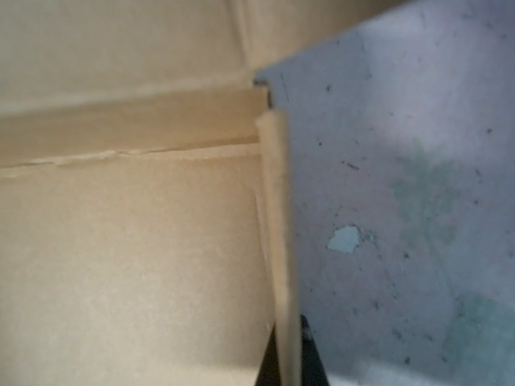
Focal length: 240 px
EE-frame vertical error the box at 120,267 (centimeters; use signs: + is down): -1.8
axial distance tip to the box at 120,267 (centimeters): 1.4
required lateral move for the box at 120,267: left
